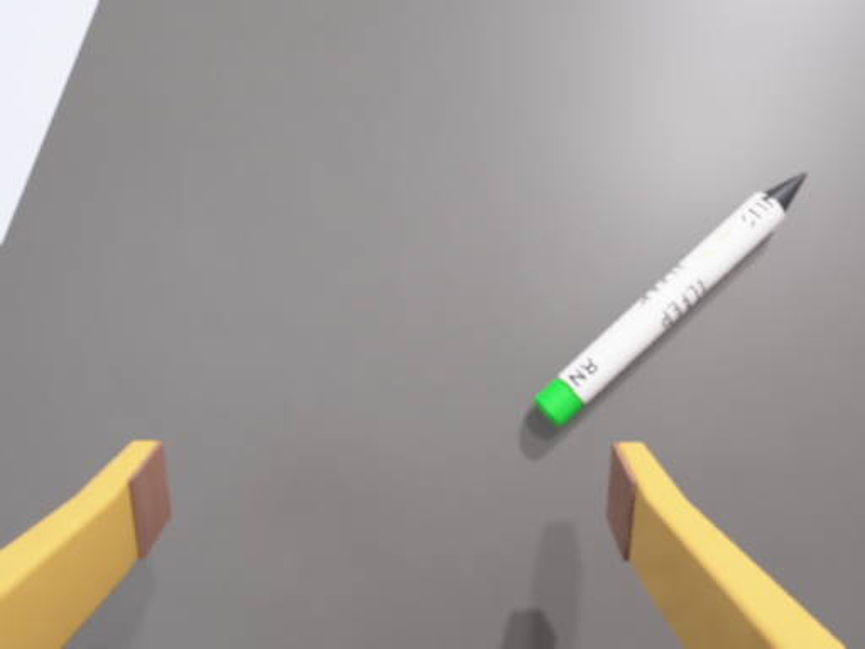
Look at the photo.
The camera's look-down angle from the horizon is 80°.
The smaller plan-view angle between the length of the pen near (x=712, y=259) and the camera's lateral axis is 42°.
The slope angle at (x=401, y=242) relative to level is 0°.
